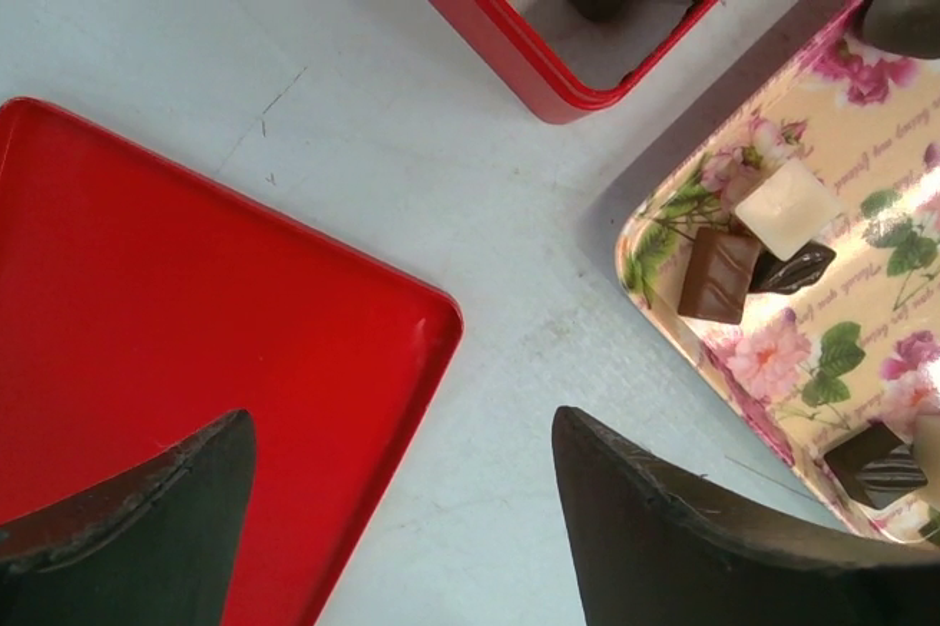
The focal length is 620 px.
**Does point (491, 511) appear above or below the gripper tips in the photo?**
Point (491, 511) appears below the gripper tips in the photo.

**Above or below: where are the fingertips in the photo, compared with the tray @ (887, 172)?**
The fingertips appear below the tray @ (887, 172) in the photo.

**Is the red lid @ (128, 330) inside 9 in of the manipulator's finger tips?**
yes

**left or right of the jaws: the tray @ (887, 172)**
Confirmed: right.

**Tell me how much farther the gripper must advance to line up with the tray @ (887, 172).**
11.3 cm ahead.

